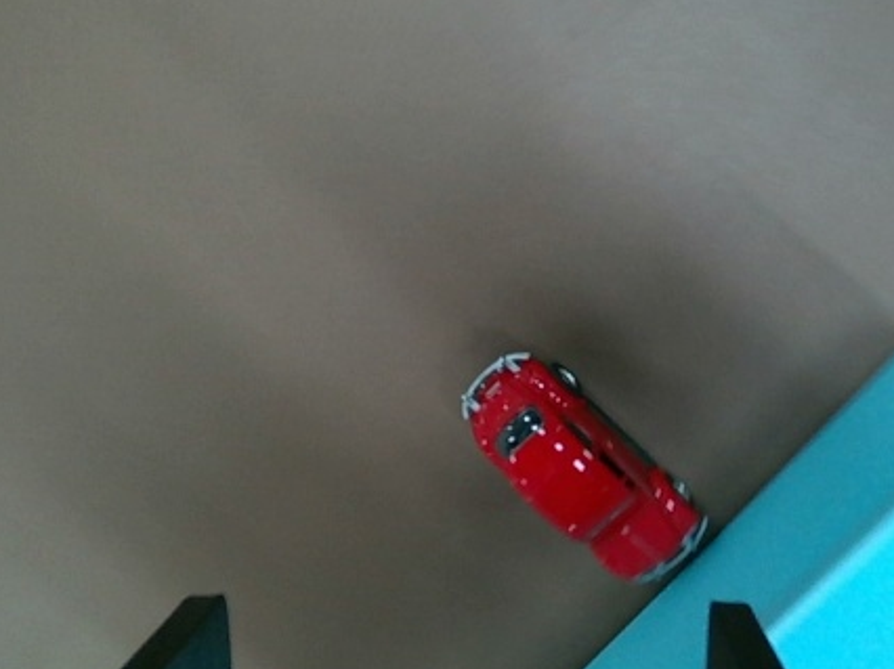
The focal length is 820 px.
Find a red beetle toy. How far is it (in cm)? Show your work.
Location: (563, 454)
Opposite edges: (483, 372), (676, 565)
Span in pixels = sqrt((676 - 483)**2 + (565 - 372)**2) = 273 px
Real span ~ 11.2 cm
Distance = focal length * real span / span in pixels = 820 * 11.2 / 273 = 33.6 cm
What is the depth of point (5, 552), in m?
0.397
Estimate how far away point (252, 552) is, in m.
0.382
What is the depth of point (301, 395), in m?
0.359
